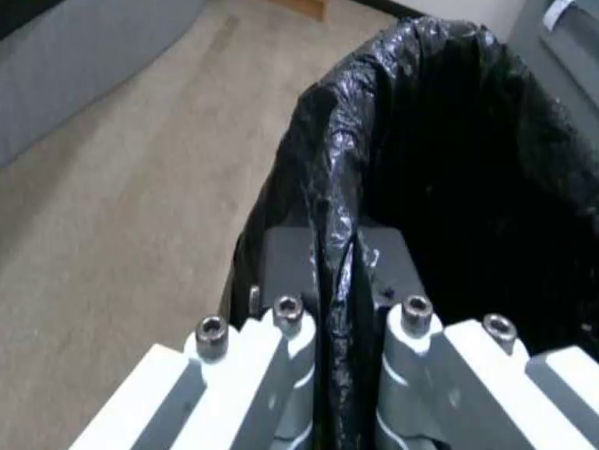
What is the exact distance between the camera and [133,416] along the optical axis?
61mm

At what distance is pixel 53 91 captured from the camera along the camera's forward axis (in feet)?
2.275

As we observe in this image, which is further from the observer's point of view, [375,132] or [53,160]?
[53,160]

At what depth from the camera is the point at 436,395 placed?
0.242 feet

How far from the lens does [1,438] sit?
1.386 feet

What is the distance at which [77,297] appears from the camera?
0.546 meters

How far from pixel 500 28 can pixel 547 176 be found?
1.796 m

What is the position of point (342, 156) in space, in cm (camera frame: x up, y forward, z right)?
(1.6, 11.7, 1.3)

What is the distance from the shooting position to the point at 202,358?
7.8cm

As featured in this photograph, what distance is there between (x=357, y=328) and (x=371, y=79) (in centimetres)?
7.7

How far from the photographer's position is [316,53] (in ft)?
4.168

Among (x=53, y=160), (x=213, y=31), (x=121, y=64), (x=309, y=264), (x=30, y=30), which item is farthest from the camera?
(x=213, y=31)

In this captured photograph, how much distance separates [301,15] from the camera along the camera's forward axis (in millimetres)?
1438

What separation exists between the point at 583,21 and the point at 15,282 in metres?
1.546

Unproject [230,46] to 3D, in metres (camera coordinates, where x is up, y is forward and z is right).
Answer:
(0.402, 1.138, -0.204)

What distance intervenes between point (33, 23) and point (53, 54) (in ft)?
0.201

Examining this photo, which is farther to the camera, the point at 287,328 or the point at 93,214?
the point at 93,214

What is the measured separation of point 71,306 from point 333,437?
1.835 ft

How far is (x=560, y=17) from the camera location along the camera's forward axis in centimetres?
129.8

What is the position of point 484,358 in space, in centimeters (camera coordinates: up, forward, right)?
(-1.7, 6.5, 3.2)

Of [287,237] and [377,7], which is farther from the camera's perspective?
[377,7]

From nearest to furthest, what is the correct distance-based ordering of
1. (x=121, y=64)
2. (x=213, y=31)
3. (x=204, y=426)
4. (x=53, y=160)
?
(x=204, y=426), (x=53, y=160), (x=121, y=64), (x=213, y=31)

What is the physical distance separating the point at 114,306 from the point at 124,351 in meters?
0.061
